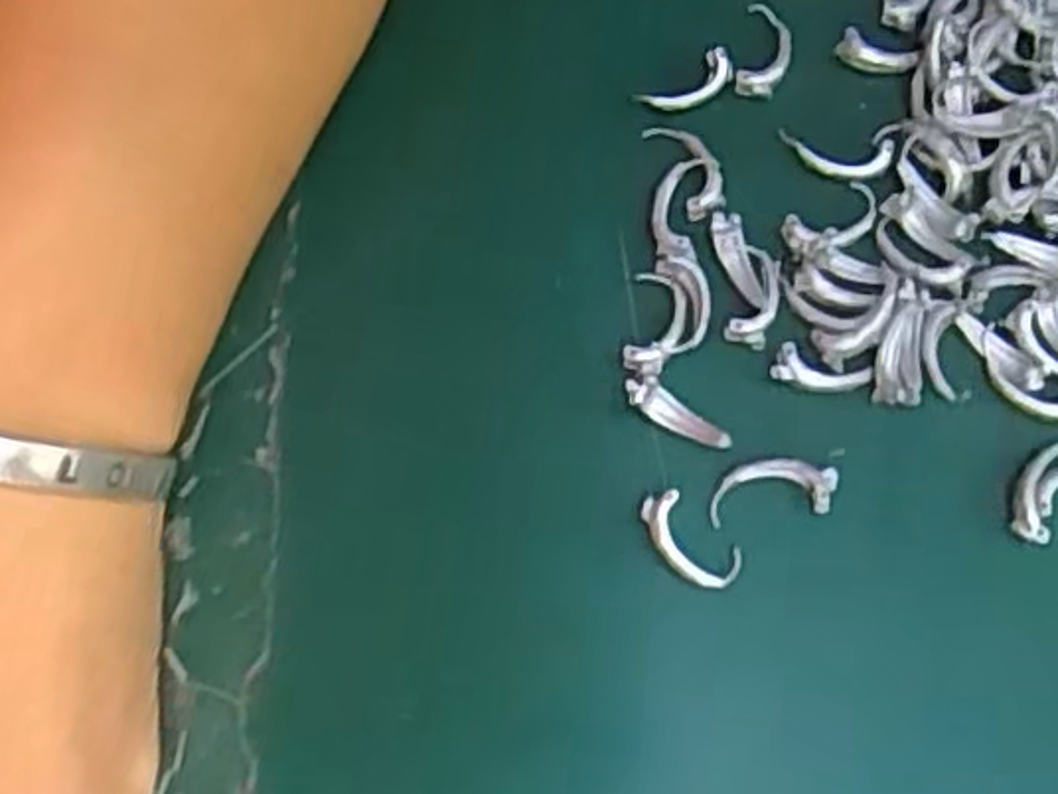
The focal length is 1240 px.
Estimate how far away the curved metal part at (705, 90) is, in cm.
26.1
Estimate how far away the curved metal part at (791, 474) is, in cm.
22.8
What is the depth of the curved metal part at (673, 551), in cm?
22.5
